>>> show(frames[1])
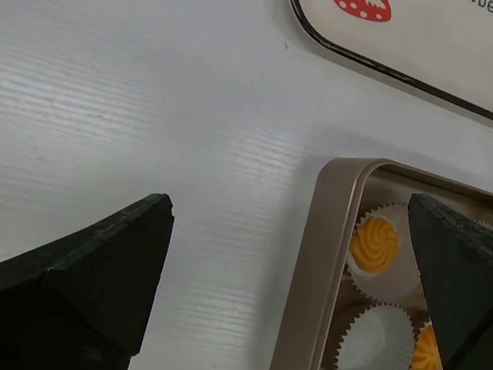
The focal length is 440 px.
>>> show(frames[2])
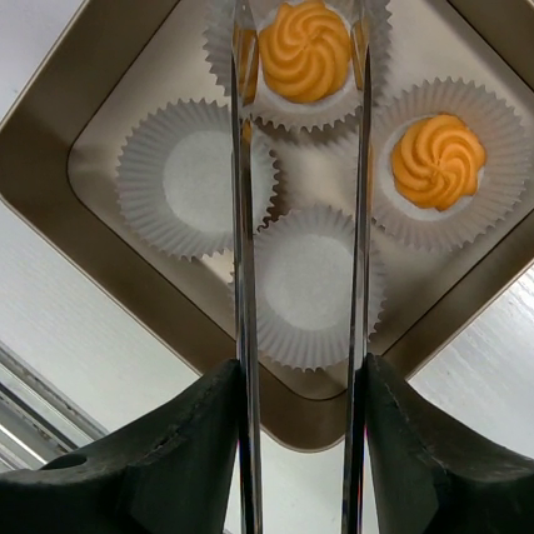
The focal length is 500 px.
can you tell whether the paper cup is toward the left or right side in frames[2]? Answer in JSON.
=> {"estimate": "left"}
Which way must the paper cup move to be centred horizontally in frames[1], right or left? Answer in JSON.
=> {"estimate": "left"}
